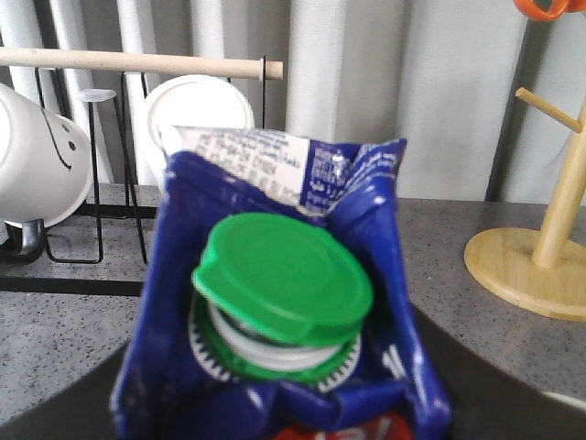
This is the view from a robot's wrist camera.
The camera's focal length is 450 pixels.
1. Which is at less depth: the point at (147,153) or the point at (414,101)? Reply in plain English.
That's the point at (147,153).
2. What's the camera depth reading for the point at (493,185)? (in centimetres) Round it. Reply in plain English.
It's about 55 cm away.
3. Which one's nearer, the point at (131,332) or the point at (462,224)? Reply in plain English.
The point at (131,332), by the look of it.
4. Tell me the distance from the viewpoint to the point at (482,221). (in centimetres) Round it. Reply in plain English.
Close to 50 cm.
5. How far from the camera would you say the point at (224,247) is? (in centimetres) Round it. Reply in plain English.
Roughly 8 cm.
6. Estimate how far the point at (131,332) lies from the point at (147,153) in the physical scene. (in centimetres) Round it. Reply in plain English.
approx 13 cm
